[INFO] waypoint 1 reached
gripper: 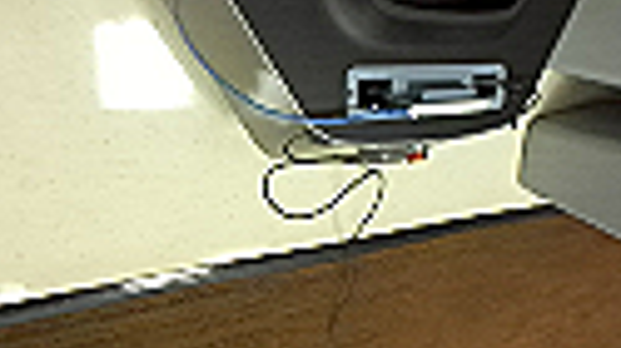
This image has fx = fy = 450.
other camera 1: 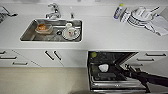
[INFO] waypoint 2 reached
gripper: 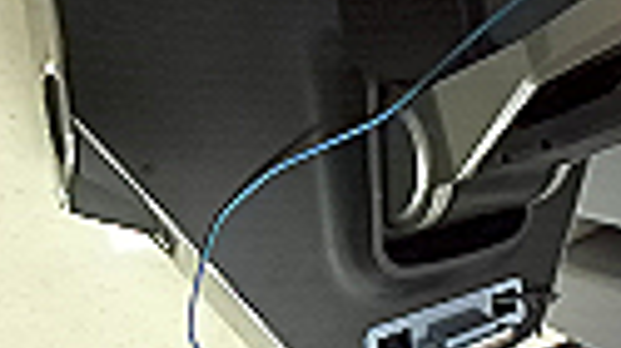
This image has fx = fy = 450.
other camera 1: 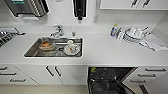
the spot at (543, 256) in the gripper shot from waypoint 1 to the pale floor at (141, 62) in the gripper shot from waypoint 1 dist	119 cm
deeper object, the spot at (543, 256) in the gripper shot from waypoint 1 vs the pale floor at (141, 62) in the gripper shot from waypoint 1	the spot at (543, 256) in the gripper shot from waypoint 1
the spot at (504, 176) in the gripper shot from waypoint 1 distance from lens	111 cm
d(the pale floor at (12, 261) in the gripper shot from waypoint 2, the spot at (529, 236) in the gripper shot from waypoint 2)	65 cm
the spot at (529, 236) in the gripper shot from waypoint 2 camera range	52 cm
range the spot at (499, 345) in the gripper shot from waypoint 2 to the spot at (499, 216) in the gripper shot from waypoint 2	15 cm
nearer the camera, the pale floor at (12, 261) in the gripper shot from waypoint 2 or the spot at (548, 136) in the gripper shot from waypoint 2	the spot at (548, 136) in the gripper shot from waypoint 2
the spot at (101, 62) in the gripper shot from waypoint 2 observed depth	34 cm
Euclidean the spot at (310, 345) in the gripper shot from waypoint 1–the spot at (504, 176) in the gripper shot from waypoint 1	63 cm
